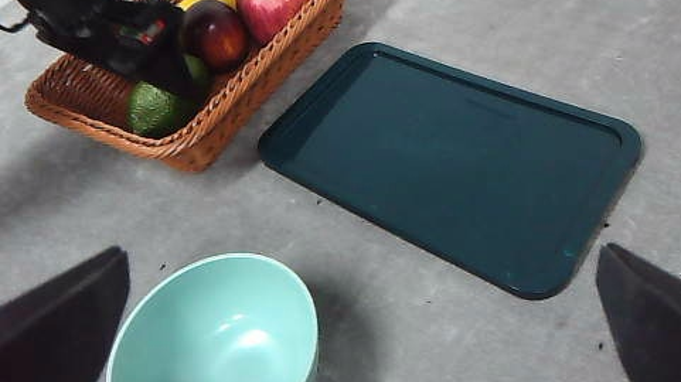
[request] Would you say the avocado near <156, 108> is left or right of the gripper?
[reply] Left
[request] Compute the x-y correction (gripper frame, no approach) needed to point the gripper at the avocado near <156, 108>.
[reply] Left 171 mm / down 116 mm
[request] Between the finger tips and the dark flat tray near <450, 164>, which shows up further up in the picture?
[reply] The dark flat tray near <450, 164>
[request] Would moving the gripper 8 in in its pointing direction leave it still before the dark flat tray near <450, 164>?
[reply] Yes
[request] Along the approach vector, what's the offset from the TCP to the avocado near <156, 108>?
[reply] 391 mm
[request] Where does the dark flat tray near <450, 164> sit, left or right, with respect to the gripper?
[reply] Right
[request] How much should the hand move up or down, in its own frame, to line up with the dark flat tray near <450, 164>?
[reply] Down 140 mm
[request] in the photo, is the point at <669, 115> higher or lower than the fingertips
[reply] Higher
